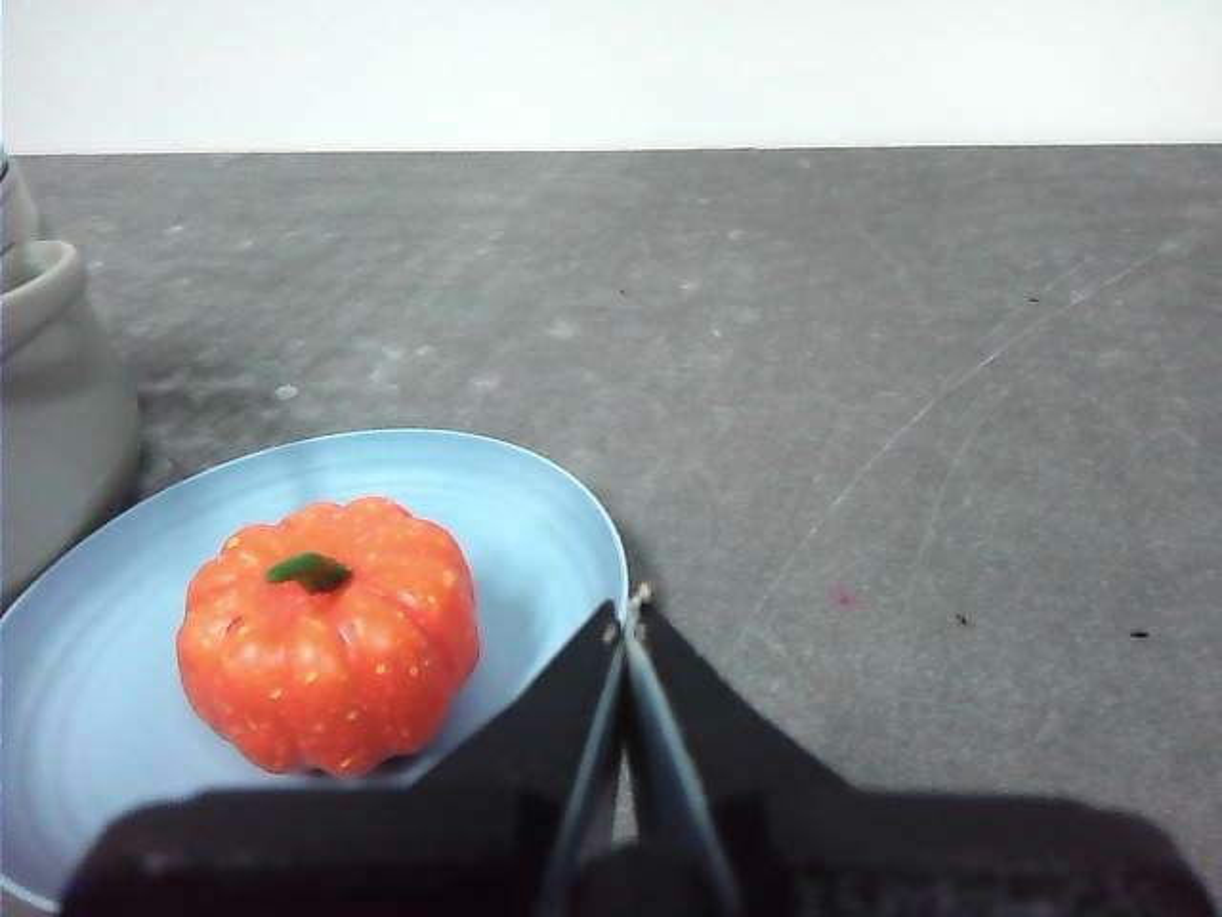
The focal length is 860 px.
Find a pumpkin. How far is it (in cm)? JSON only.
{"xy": [329, 635], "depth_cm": 22.0}
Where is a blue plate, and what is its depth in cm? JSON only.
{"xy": [104, 736], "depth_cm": 26.2}
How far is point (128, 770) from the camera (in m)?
0.251
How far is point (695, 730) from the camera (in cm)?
8.9
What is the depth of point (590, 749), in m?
0.089
